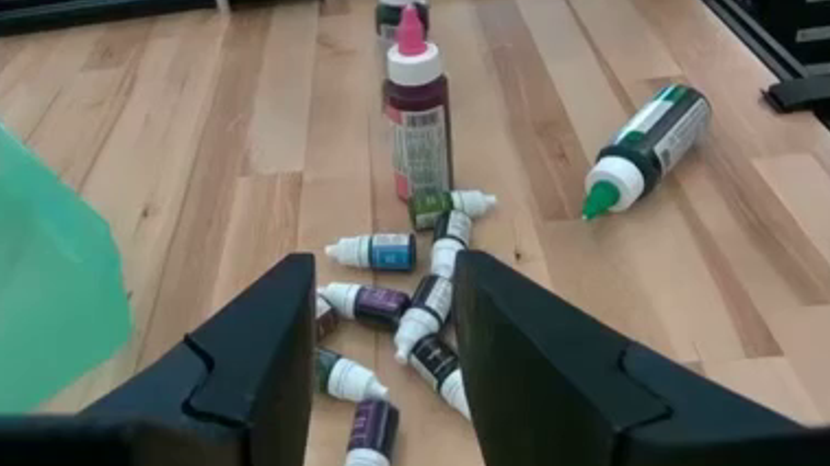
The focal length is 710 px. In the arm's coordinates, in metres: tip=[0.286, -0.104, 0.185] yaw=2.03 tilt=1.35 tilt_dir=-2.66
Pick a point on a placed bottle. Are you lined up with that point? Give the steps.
Placed bottle: pixel (666, 125)
Where the gripper would land if lowered straight down: below the picture
Error right in the picture ≈ 0.165 m
Error up in the picture ≈ 0.262 m
Picture right, in the arm's axes = (cos(yaw), sin(yaw)) = (cos(2.03), sin(2.03)) = (-0.443, 0.896)
Picture up, in the arm's axes = (-sin(yaw), cos(yaw)) = (-0.896, -0.443)
Move = error right × picture right + error up × picture up = 0.165 × (-0.443, 0.896) + 0.262 × (-0.896, -0.443) = (-0.308, 0.032) m
New position = tip + move = (0.286, -0.104) + (-0.308, 0.032) = (-0.022, -0.072) m
Length of the move = √((-0.308)² + 0.032²) = 0.310 m
Lined up (within 0.02 m)? 0.310 ≥ 0.02, so no
